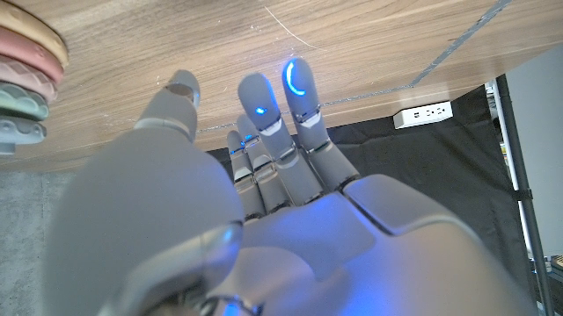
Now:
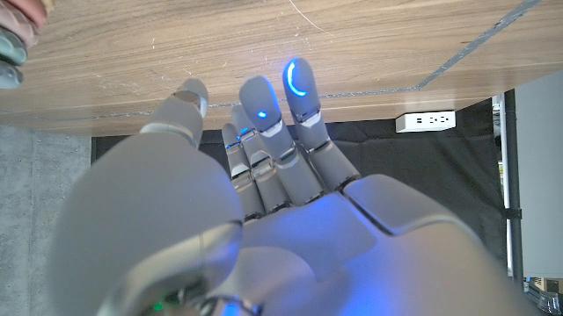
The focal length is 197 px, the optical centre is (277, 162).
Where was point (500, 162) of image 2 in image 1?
[502, 144]
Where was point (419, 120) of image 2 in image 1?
[416, 115]
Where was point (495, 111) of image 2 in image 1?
[489, 94]
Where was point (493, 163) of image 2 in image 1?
[495, 146]
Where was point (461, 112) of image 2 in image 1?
[456, 102]
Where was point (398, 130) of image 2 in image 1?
[396, 126]
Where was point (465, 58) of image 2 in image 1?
[454, 53]
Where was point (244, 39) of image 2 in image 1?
[243, 65]
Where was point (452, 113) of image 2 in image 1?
[448, 104]
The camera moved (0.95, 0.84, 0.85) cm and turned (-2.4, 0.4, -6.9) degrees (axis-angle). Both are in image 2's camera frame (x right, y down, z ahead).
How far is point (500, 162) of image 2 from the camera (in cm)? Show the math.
In image 1: (502, 144)
Lens distortion: small
Corrected for the turn = (502, 144) rotated by (2.4, -0.4, 6.9) degrees = (500, 163)
Shift in y = 163 - 162 = 1 px, too small to triangulate
Depth by eye ~ 56.5 cm
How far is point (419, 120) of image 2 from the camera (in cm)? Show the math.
In image 1: (416, 115)
Lens distortion: small
Corrected for the turn = (416, 115) rotated by (2.4, -0.4, 6.9) degrees = (420, 124)
Shift in y = 124 - 120 = 4 px, too small to triangulate
Depth by eye ~ 59.4 cm
